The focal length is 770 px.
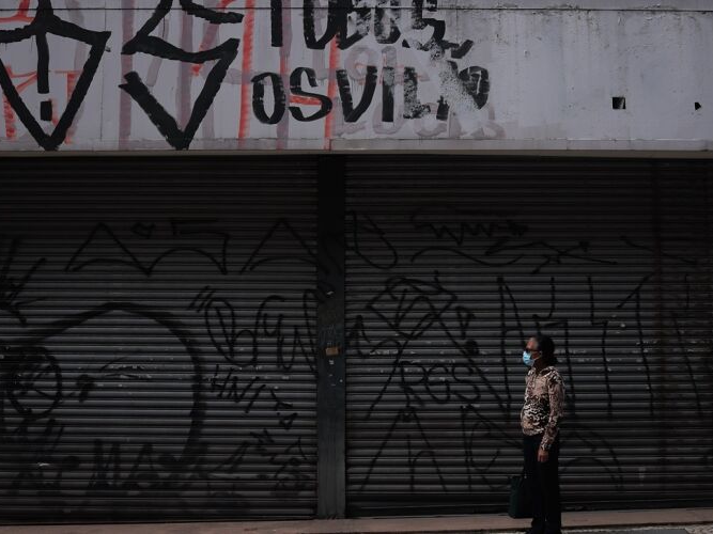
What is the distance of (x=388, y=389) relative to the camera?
23.5ft

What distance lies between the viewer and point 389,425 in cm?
711

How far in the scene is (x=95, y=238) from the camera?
24.0 ft

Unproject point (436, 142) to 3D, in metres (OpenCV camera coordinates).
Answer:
(0.72, -1.12, 6.93)

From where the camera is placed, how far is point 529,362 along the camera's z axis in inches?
250

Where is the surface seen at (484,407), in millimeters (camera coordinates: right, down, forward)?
(1193, 1307, 7123)

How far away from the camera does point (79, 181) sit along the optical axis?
737 centimetres

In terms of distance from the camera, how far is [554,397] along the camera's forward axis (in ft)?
19.4

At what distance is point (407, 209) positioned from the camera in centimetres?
728

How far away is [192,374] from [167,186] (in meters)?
1.78

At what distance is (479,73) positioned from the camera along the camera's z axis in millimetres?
6989

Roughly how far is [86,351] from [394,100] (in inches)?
145

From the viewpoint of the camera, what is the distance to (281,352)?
719 cm

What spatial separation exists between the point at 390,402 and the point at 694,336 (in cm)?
295

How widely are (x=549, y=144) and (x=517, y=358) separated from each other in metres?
1.99

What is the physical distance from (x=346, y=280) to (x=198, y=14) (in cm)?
278

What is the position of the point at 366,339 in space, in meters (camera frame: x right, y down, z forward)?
(0.09, 0.67, 7.20)

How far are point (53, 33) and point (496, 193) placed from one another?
170 inches
